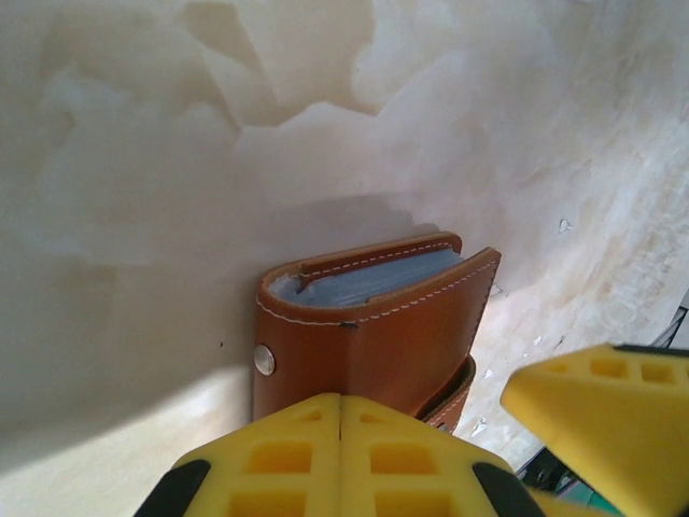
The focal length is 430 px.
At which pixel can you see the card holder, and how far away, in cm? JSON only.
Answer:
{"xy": [377, 323], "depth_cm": 8.8}

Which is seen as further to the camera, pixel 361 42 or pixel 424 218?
pixel 424 218

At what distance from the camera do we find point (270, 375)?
0.09 m

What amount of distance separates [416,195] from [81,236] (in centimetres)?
8.2

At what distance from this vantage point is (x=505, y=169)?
5.60 inches

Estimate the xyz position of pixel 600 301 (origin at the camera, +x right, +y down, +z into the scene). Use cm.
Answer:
(17.8, 2.6, 28.4)

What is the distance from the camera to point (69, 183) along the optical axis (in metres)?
0.07

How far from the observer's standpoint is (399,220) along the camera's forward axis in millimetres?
118

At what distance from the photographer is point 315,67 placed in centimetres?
8.3

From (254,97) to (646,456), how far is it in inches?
5.59

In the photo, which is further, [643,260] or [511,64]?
[643,260]

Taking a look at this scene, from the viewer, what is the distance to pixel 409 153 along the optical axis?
110 millimetres

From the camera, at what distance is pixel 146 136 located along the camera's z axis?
0.07 metres

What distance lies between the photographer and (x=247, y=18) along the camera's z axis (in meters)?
0.07

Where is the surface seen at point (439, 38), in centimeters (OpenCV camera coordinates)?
(2.5, -5.4, 10.1)

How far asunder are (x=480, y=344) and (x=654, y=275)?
27.5 cm

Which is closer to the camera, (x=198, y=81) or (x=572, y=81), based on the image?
(x=198, y=81)

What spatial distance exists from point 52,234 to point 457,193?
0.10 m
